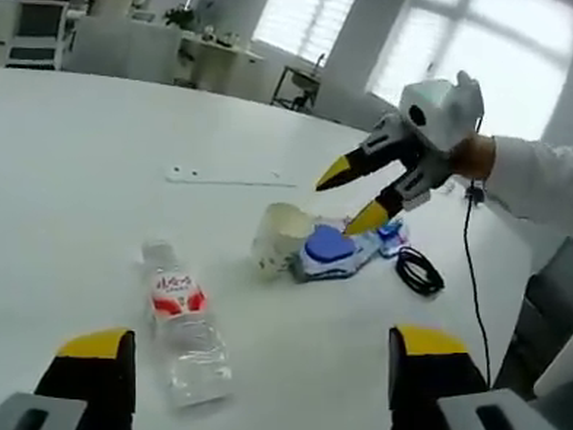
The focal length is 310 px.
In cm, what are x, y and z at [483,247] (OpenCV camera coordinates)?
(71.1, 12.4, 94.1)

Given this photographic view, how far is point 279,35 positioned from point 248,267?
4.286 m

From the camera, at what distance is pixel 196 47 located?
3.926m

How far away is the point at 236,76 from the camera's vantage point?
3.264 metres

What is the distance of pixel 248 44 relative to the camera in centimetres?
342.5

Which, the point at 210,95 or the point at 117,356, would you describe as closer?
the point at 117,356

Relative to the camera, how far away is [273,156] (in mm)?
761

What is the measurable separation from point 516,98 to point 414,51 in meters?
1.078

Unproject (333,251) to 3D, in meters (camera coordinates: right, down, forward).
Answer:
(0.076, 0.060, 0.497)

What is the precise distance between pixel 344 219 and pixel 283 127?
533 millimetres

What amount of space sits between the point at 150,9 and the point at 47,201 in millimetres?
5722

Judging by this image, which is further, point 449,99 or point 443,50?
point 443,50

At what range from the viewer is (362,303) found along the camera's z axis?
1.428ft

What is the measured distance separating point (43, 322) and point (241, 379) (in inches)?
7.77

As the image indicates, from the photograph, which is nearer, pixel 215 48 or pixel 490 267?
pixel 490 267

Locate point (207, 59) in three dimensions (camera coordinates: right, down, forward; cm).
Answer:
(-103.1, -208.7, 364.6)

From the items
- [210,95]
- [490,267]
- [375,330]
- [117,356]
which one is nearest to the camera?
[117,356]

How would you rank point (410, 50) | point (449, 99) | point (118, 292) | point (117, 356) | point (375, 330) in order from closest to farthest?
point (117, 356)
point (449, 99)
point (118, 292)
point (375, 330)
point (410, 50)

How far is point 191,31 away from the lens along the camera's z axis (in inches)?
118.27

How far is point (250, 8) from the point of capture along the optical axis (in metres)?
4.249

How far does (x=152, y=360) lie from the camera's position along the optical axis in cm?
24.0

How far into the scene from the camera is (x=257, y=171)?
655 mm

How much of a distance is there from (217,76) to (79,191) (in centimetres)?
354.2
